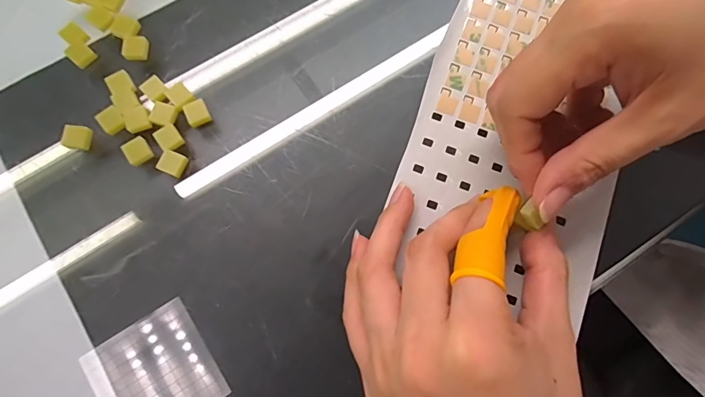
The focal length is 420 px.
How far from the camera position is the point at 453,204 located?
201mm

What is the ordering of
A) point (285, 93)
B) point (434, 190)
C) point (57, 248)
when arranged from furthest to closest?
point (285, 93) → point (57, 248) → point (434, 190)

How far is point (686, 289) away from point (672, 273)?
1.9 cm

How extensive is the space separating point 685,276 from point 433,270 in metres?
0.332

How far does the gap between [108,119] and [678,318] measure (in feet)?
1.398

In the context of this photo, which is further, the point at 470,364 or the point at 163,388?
the point at 163,388

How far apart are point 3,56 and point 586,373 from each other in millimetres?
1849

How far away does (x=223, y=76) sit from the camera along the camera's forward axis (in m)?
0.951

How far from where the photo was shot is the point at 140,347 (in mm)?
2255

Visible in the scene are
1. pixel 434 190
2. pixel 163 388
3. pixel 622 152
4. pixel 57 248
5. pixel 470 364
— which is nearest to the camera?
pixel 470 364

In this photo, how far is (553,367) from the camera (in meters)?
0.152

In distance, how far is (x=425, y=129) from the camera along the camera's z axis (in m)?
0.209

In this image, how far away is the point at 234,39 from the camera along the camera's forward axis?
0.947m

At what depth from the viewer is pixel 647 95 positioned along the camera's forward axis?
144mm

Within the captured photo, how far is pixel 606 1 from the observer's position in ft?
0.449

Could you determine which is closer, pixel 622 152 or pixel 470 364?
pixel 470 364

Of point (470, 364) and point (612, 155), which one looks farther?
point (612, 155)

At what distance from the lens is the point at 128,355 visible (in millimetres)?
2251

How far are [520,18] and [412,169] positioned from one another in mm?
105

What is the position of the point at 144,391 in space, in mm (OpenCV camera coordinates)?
(-1142, 1058, 2307)

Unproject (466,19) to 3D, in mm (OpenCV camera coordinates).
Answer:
(61, -95, 224)

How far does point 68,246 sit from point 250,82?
51.7cm

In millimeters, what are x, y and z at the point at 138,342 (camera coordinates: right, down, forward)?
(-1149, 774, 2254)
